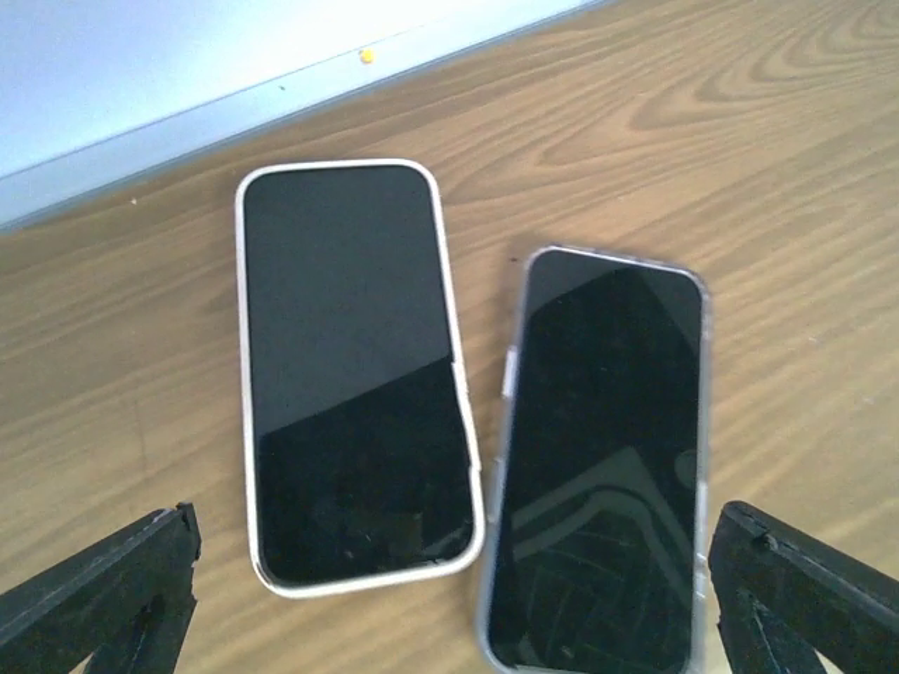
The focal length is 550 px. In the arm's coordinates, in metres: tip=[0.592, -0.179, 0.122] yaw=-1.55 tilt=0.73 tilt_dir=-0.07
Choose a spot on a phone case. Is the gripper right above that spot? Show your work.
Phone case: at (451, 567)
Where the gripper would land: (429, 523)
Error right in the picture ≈ 0.008 m
Error up in the picture ≈ -0.014 m
Picture right, in the arm's axes = (cos(yaw), sin(yaw)) = (cos(-1.55), sin(-1.55)) = (0.021, -1.000)
Picture up, in the arm's axes = (-sin(yaw), cos(yaw)) = (1.000, 0.021)
Move = error right × picture right + error up × picture up = 0.008 × (0.021, -1.000) + (-0.014) × (1.000, 0.021) = (-0.014, -0.008) m
Goal = tip + move = (0.592, -0.179) + (-0.014, -0.008) = (0.578, -0.187) m
Length of the move = √((-0.014)² + (-0.008)²) = 0.016 m
Lined up (within 0.02 m)? 0.016 < 0.02, so yes
